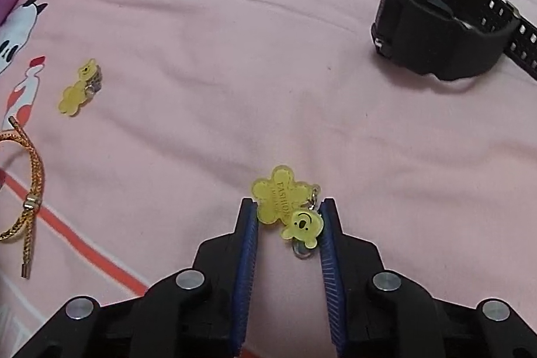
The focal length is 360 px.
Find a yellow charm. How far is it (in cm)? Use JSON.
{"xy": [279, 196], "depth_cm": 12.1}
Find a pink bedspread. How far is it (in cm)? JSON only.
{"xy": [477, 186], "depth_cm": 12.0}
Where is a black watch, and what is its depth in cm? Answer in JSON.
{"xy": [442, 25], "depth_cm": 11.9}
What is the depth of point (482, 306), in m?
0.065
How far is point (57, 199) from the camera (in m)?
0.142
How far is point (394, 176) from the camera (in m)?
0.127
